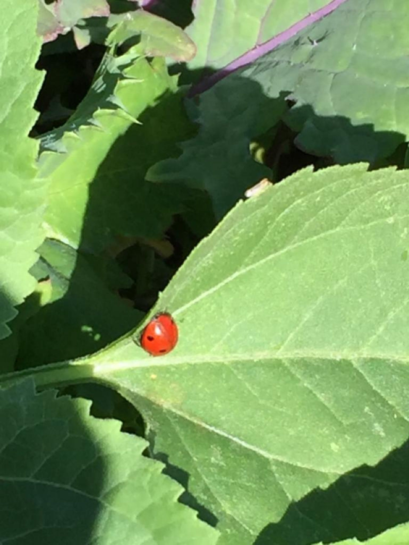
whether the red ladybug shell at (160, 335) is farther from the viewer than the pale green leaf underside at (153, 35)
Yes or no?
no
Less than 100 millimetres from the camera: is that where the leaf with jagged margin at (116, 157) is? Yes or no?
no
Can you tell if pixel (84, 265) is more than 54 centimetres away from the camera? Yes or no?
no
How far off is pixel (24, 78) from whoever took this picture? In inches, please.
7.3 inches
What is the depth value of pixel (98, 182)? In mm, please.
226 millimetres
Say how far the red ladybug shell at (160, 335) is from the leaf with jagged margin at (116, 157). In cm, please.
4.7 centimetres
